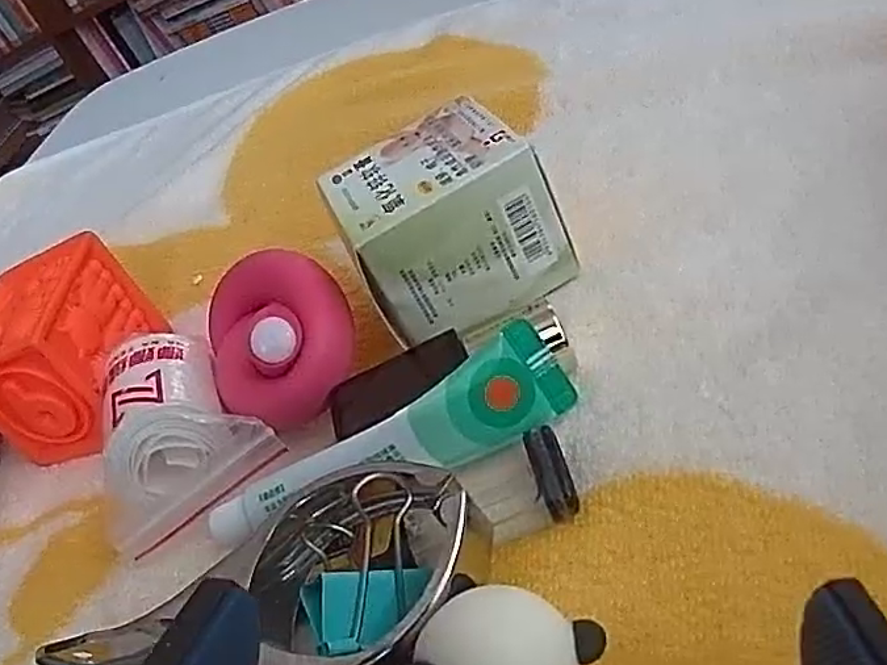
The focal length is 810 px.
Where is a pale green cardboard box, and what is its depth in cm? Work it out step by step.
Location: (450, 220)
Endpoints: (362, 270), (544, 176)
Size in pixels = √((544 − 362)² + (270 − 176)²) = 205 px
Real size ≈ 5.0 cm
Depth = focal length × real size ÷ size in pixels = 810 × 5.0 ÷ 205 = 19.8 cm
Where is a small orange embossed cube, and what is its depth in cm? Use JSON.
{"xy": [55, 314], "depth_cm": 21.9}
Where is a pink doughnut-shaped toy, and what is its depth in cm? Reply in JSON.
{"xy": [281, 333], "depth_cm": 19.0}
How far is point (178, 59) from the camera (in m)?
0.539
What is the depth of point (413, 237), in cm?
19.1
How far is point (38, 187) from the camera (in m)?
0.445
